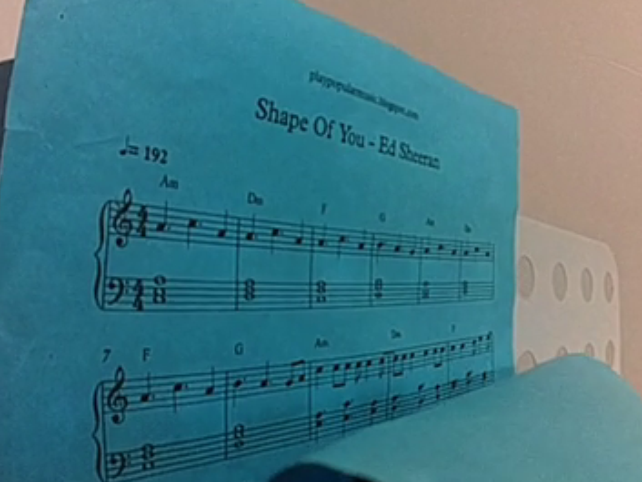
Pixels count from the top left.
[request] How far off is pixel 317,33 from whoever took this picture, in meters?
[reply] 0.166 meters.
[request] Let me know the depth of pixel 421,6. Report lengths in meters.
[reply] 0.624 meters.
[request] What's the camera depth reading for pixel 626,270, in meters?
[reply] 0.527 meters.
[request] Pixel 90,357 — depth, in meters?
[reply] 0.116 meters.
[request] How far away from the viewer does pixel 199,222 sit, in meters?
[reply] 0.137 meters.
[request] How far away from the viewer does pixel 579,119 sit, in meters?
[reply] 0.548 meters.
